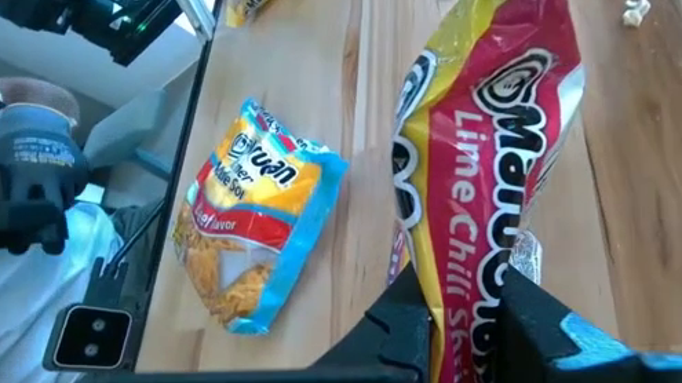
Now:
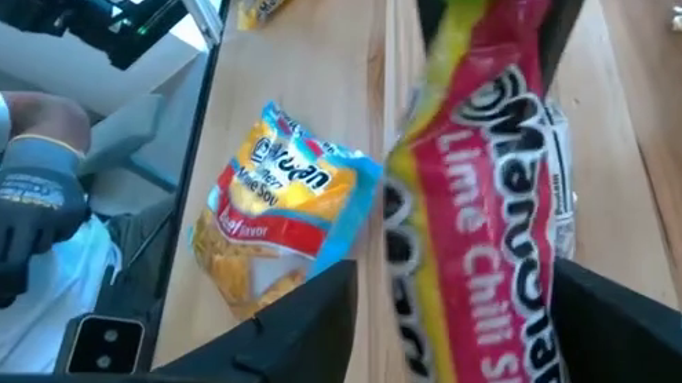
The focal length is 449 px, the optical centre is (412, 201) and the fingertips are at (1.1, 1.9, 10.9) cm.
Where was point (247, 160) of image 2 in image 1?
[225, 155]
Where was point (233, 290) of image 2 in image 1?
[203, 282]
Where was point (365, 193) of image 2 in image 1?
[329, 189]
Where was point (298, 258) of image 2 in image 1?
[264, 251]
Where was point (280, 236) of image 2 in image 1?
[247, 229]
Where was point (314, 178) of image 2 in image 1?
[282, 173]
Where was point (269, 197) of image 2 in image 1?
[239, 192]
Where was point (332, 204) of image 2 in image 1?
[298, 199]
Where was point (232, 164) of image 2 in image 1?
[211, 159]
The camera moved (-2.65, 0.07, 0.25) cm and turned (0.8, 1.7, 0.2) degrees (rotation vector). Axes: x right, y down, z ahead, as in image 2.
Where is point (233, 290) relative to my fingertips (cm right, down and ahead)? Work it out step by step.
Match in image 1: (203, 282)
Lens distortion: small
With the camera's turn undone = (203, 282) rotated by (-0.8, -1.7, -0.2) degrees = (186, 290)
Shift in x = 186 - 233 = -47 px
Pixels from centre = 186 - 412 = -226 px
Depth = (focal length × move right - pixels from centre × move ahead) / shift = (449 × (-2.65) - (-226) × 0.25) / (-47) = (-1189.85 - (-56.5)) / (-47) = -1133.35 / (-47) = 24.1 cm
Right of the camera = (x - centre x) × depth / focal length = (233 - 412) × 24.1 / 449 = -9.6 cm
Down from the camera = (y - centre y) × depth / focal length = (290 - 201) × 24.1 / 449 = 4.8 cm
Offset = (right, down, depth) - fingertips = (-9.6, 4.8, 24.1) - (1.1, 1.9, 10.9) = (-10.7, 2.9, 13.2) cm
Between the fingers? no
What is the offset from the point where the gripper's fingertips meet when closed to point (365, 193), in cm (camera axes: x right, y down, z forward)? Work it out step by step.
Match in image 1: (329, 189)
Lens distortion: small
With the camera's turn undone = (329, 189) rotated by (-0.8, -1.7, -0.2) degrees = (315, 196)
Shift in x = 315 - 365 = -50 px
Pixels from centre = 315 - 412 = -97 px
Depth = (focal length × move right - pixels from centre × move ahead) / shift = (449 × (-2.65) - (-97) × 0.25) / (-50) = (-1189.85 - (-24.25)) / (-50) = -1165.6 / (-50) = 23.3 cm
Right of the camera = (x - centre x) × depth / focal length = (365 - 412) × 23.3 / 449 = -2.4 cm
Down from the camera = (y - centre y) × depth / focal length = (193 - 201) × 23.3 / 449 = -0.4 cm
Offset = (right, down, depth) - fingertips = (-2.4, -0.4, 23.3) - (1.1, 1.9, 10.9) = (-3.5, -2.3, 12.4) cm
Between the fingers? no
